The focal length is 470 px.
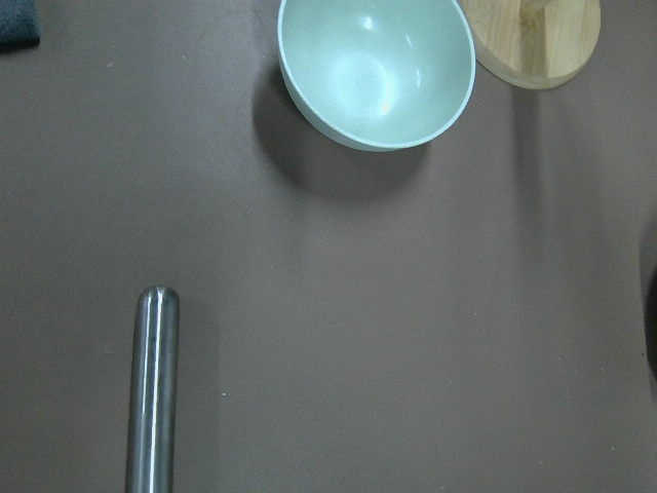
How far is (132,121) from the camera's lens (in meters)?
0.304

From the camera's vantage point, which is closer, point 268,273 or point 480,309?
point 268,273

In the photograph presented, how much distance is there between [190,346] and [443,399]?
182 mm

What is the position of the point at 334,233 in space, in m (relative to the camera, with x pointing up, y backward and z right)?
(0.008, -0.333, 0.003)

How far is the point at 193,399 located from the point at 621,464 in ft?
1.119

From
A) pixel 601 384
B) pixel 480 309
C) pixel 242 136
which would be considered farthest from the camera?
pixel 601 384

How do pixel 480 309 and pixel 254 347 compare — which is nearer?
pixel 254 347

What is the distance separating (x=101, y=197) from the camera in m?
0.293

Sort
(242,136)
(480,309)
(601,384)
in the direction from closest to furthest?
(242,136)
(480,309)
(601,384)

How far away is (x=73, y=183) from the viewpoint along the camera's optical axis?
0.950 ft

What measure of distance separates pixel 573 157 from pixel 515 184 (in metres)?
0.065

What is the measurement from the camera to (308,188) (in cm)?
33.2

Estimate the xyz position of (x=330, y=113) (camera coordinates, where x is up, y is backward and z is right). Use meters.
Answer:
(0.091, -0.329, 0.000)

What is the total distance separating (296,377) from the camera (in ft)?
1.032

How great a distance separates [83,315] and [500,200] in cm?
30.7

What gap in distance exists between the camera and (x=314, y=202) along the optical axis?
13.07 inches

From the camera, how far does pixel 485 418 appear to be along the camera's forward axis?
0.351 m

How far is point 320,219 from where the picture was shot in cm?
33.2

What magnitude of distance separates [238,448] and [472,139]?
0.282 m

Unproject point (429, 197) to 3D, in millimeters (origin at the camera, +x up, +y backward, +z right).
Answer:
(36, -358, 75)

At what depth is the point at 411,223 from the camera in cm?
35.1

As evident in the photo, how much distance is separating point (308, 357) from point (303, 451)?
0.060m

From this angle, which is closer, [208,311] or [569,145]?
[208,311]
